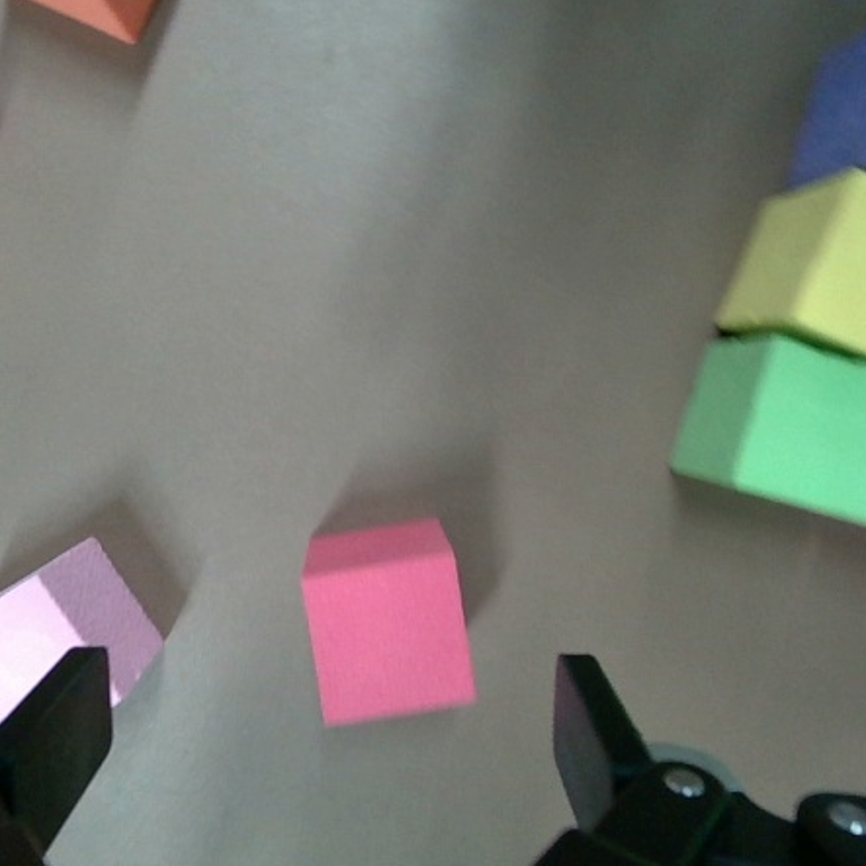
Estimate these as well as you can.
(1) Would you be wrong to say the green block at (798,425) is in neither the centre nor the right of the picture?
A. no
B. yes
Solution: B. yes
(2) Which sideways error, left or right from the camera's view, does the green block at (798,425) have when the gripper is the reference?
A. right
B. left
Solution: A. right
